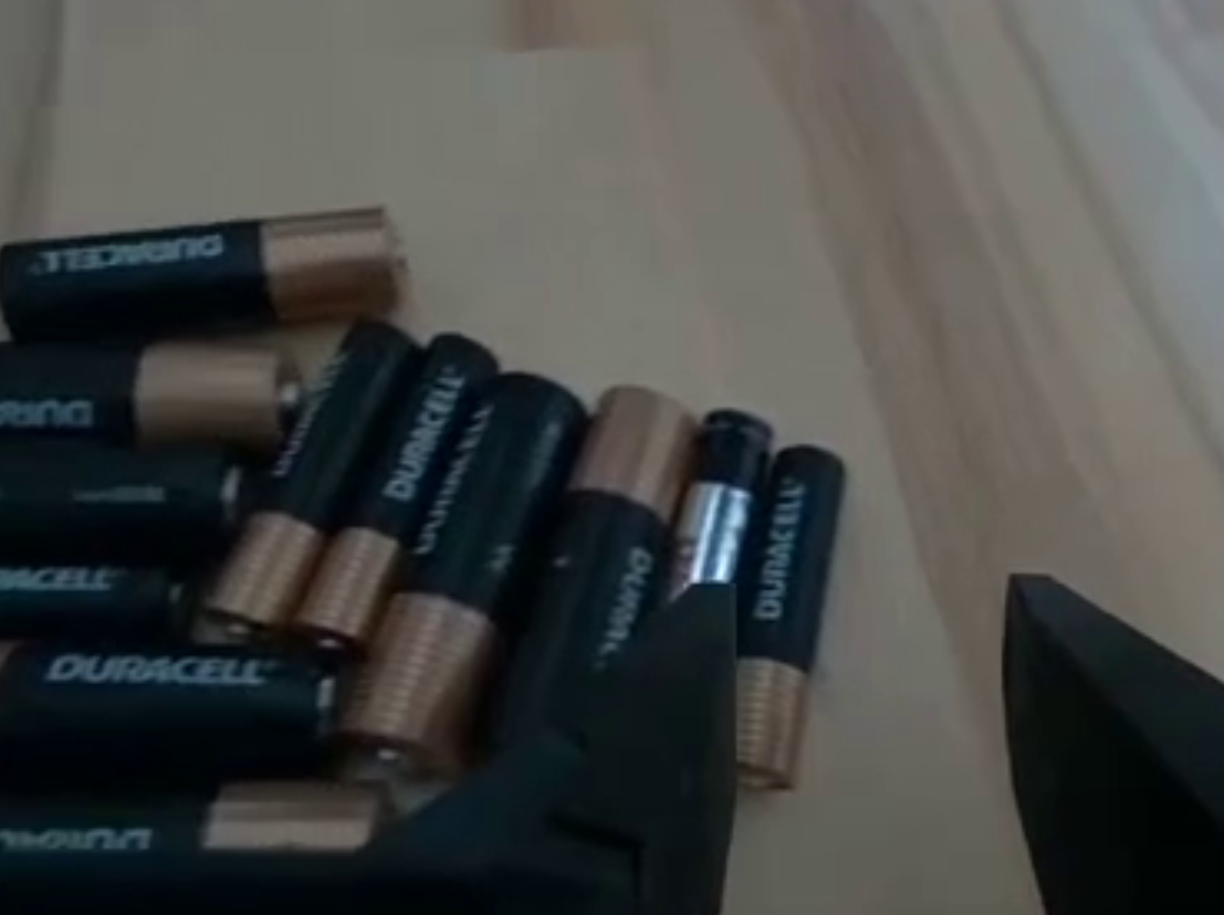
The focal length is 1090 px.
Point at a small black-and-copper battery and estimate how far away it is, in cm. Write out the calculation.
Pixel: (784, 588)
Edge pixels: (751, 787), (807, 450)
Size in the image = sqrt((807 - 751)^2 + (787 - 450)^2) = 342 px
True size ≈ 4.4 cm
Distance from the camera = focal length * true size / size in the image = 1090 * 4.4 / 342 = 14.0 cm
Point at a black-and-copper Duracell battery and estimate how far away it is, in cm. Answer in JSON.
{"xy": [267, 270], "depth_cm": 14.3}
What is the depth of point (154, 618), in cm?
12.1
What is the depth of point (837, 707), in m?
0.13
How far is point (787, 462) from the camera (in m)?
0.14
